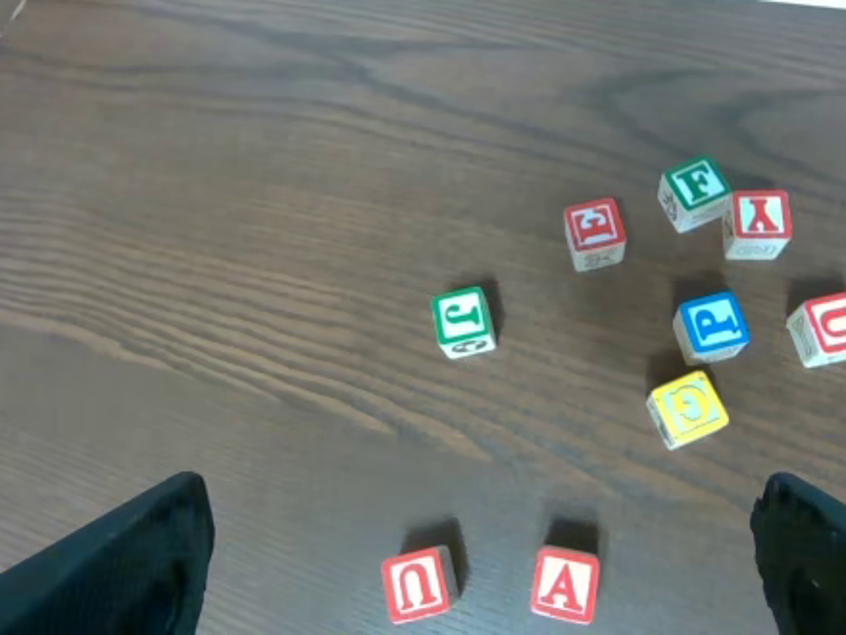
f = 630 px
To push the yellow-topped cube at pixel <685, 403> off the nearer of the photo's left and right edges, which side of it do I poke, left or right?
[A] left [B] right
A

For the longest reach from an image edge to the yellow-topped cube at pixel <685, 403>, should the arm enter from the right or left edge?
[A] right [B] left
B

